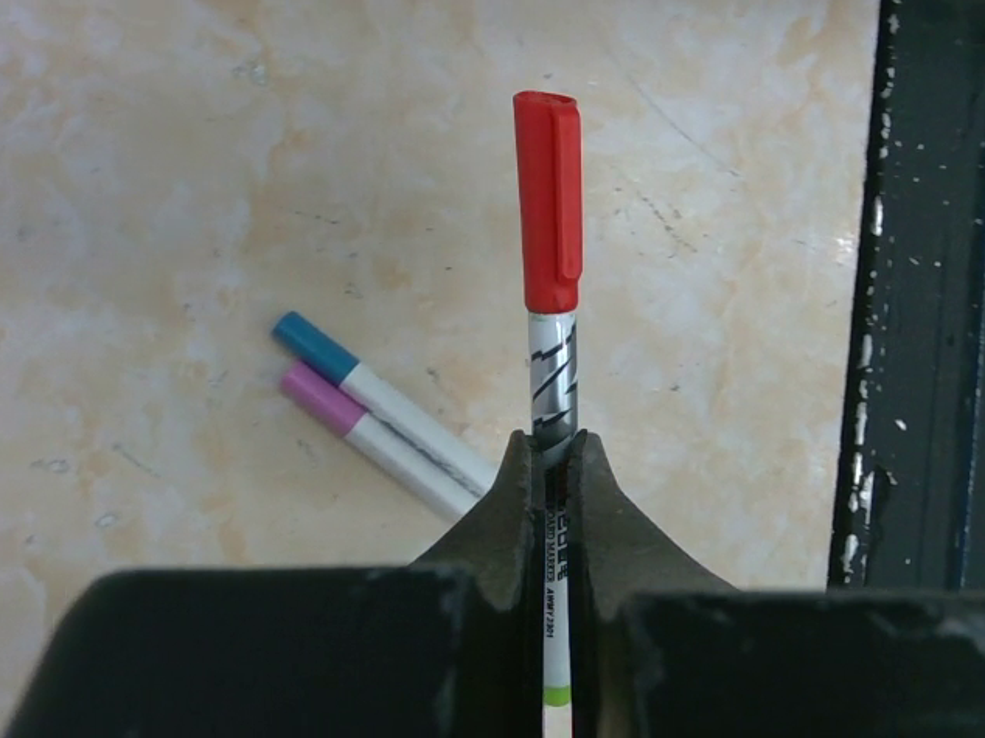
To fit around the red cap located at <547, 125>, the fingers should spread 11 millimeters.
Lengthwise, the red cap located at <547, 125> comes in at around 40 millimeters.
